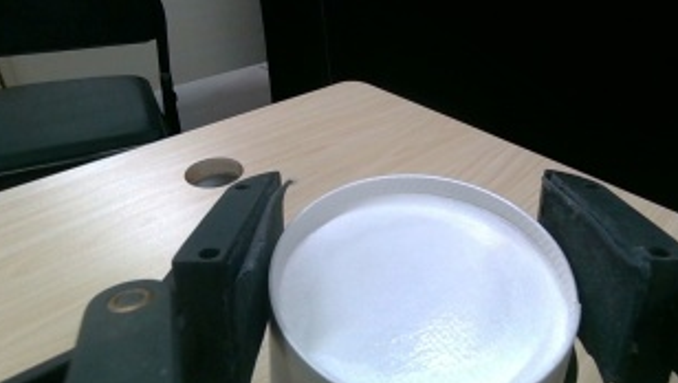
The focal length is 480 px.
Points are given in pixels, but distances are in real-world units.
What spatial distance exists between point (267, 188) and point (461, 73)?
1.205m

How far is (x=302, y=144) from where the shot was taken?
0.469 meters

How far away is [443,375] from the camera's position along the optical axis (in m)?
0.074

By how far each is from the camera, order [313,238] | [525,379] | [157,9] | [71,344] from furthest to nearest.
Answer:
[157,9], [71,344], [313,238], [525,379]

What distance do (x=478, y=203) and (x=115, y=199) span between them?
0.358 metres

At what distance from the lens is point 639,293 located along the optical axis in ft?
0.225

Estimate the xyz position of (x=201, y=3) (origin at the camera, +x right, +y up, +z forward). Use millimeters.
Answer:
(-440, 606, 1540)

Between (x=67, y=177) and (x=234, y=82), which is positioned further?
(x=234, y=82)

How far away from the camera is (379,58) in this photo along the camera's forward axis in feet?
4.591

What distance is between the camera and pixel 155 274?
32.2 centimetres

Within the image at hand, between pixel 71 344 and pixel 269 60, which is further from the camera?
pixel 269 60

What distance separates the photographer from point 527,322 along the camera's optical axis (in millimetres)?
79

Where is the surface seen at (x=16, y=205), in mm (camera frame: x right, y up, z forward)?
(-250, -11, 384)

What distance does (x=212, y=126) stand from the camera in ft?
1.627

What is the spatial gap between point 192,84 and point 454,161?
152.8cm

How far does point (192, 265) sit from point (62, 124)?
1081 mm

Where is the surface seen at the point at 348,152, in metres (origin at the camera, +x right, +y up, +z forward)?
(0.010, 0.037, 0.457)

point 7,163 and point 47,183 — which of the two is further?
point 7,163

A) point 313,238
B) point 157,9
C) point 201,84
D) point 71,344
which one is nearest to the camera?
point 313,238

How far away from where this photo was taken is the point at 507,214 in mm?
94

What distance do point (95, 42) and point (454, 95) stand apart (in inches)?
32.96

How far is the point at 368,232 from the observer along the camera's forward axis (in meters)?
0.094

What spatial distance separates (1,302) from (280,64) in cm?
124.1
